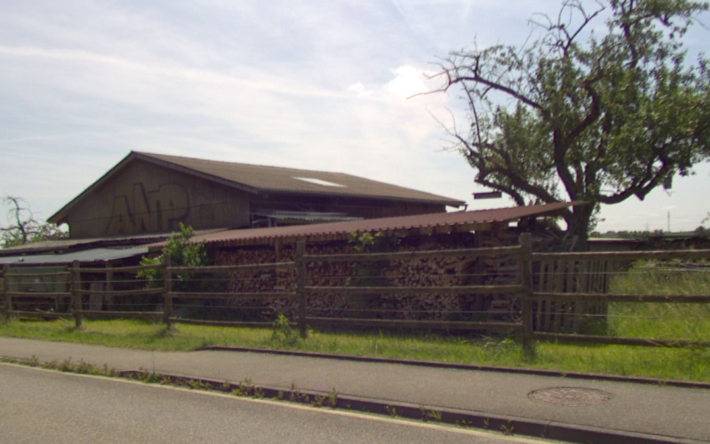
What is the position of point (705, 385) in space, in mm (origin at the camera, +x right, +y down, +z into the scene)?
(3337, 1519, 6353)

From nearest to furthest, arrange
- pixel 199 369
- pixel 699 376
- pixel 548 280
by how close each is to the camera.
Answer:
pixel 699 376 < pixel 199 369 < pixel 548 280

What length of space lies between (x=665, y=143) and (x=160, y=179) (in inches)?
812

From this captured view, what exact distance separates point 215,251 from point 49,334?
5067 mm

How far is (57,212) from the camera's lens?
114ft

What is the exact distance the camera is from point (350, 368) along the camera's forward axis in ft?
27.5

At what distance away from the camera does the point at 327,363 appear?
8730 mm

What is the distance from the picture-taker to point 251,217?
976 inches

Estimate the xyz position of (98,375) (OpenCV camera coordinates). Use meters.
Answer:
(-3.86, 2.23, 9.60)

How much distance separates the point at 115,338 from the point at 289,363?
20.4 ft

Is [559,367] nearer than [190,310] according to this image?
Yes

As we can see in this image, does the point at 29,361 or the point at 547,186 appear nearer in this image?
the point at 29,361

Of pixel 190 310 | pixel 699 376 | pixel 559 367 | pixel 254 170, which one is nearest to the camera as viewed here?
pixel 699 376

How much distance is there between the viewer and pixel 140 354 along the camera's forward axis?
37.1ft

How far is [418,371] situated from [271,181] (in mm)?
20680

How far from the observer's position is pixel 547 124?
19.3 metres

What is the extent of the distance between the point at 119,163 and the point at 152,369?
76.9 feet

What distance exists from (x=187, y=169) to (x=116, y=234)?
604cm

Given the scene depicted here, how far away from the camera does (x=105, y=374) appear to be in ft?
31.1

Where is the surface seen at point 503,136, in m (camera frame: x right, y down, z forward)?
(4.71, -2.60, 21.46)

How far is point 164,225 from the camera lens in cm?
2899

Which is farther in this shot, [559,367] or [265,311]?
[265,311]

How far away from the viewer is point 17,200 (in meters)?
46.7
